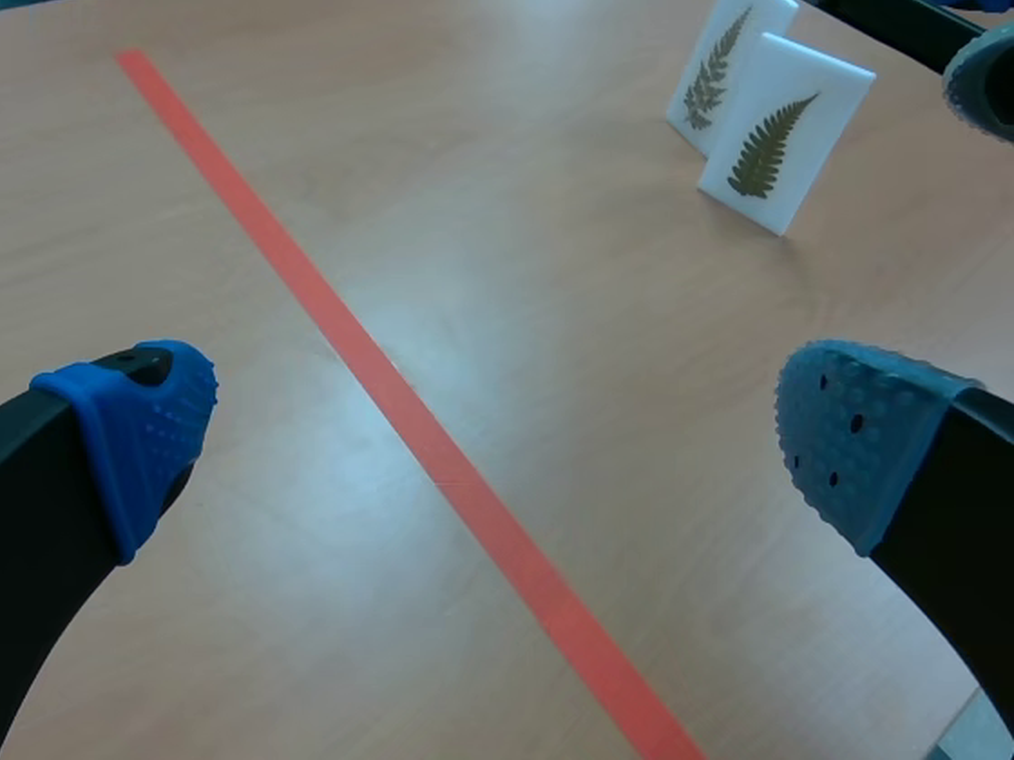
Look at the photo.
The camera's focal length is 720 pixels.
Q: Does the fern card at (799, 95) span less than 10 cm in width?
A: yes
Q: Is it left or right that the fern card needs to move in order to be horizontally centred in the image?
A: left
